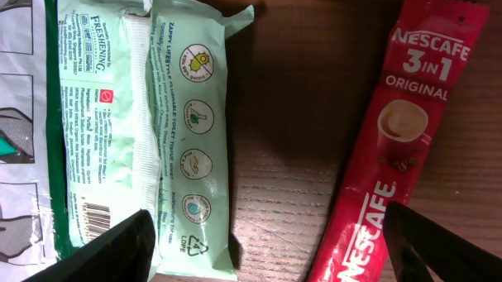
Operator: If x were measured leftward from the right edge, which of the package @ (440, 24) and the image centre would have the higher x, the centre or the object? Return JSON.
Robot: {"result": "the centre"}
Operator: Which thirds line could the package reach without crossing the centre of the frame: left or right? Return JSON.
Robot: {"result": "right"}
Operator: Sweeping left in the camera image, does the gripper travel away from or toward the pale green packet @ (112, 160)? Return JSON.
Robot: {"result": "toward"}
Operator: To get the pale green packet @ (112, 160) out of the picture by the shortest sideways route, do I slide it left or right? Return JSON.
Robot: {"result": "left"}
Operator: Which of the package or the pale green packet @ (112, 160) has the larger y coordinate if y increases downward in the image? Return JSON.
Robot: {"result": "the pale green packet"}
